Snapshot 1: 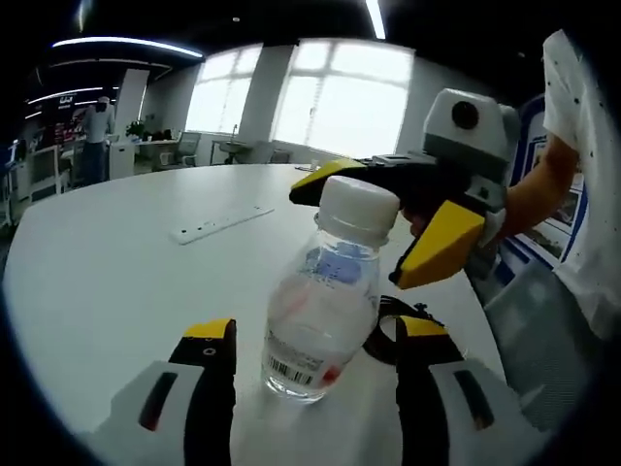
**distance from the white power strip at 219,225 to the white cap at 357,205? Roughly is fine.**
That's roughly 39 centimetres.

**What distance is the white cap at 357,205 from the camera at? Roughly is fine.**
It's roughly 7 centimetres from the lens.

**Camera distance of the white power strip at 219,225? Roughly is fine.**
Somewhere near 39 centimetres.

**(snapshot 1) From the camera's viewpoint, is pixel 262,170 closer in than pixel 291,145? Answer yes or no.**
yes

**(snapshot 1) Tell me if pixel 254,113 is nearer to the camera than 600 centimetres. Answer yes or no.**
yes

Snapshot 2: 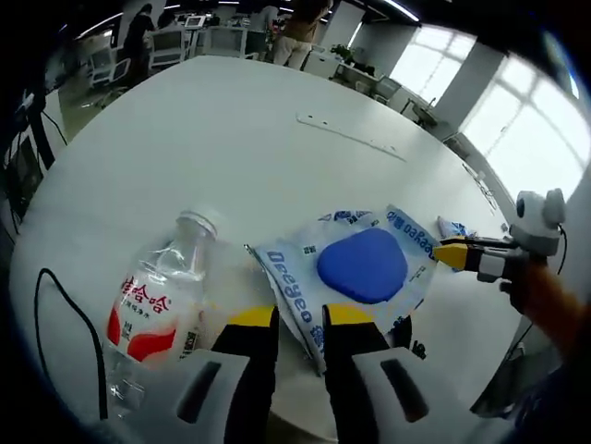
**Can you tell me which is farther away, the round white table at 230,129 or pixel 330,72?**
Farther: pixel 330,72

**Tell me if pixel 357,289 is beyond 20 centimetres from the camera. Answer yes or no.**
no

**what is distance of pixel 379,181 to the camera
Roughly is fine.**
It's 31 centimetres away.

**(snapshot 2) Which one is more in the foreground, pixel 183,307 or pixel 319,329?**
Pixel 183,307, I think.

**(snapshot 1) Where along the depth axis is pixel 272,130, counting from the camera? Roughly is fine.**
The camera is 271 centimetres from pixel 272,130.

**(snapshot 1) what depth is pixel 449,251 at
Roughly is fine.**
About 7 centimetres.

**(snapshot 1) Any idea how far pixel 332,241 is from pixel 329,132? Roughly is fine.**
~274 centimetres

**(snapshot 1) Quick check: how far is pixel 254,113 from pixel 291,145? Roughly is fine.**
Roughly 87 centimetres in a straight line.

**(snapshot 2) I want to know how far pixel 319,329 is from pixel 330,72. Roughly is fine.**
326 centimetres

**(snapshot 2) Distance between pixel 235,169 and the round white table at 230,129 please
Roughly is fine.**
Around 9 centimetres.

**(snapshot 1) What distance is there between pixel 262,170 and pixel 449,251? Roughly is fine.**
Somewhere around 118 centimetres.

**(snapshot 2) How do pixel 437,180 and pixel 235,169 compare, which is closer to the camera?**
Pixel 235,169 is nearer.

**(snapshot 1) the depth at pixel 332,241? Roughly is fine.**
8 centimetres, roughly.

